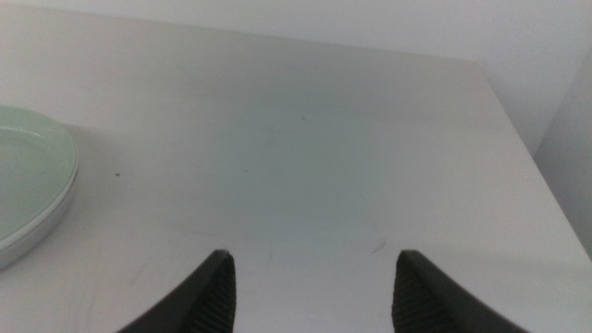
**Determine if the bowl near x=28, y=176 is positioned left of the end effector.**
yes

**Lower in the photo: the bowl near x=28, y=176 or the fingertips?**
the fingertips

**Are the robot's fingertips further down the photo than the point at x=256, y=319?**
no

